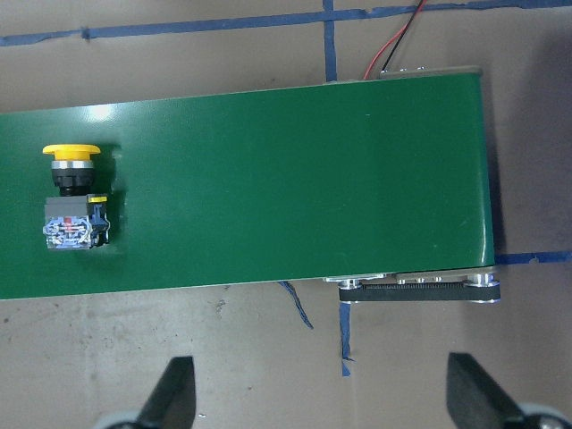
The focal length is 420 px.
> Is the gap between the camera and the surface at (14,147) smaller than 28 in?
Yes.
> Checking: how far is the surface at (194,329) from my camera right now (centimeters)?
Roughly 40.0 cm.
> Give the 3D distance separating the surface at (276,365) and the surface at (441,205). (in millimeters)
It's about 213 mm.
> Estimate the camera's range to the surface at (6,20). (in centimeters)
That's 40.6 cm.
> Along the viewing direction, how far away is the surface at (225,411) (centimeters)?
Maybe 39.8 cm.
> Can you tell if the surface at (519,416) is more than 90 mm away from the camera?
Yes.
